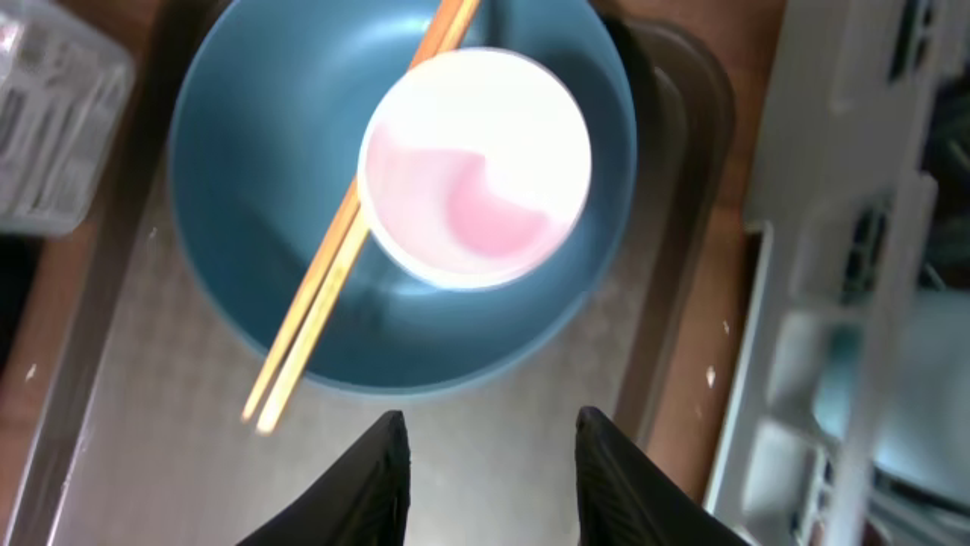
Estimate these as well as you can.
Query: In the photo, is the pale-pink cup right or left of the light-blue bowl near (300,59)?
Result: right
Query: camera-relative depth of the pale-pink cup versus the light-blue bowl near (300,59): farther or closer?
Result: closer
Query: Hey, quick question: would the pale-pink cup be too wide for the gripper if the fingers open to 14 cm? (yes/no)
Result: no
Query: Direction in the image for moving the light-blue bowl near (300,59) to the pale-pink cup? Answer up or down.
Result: down
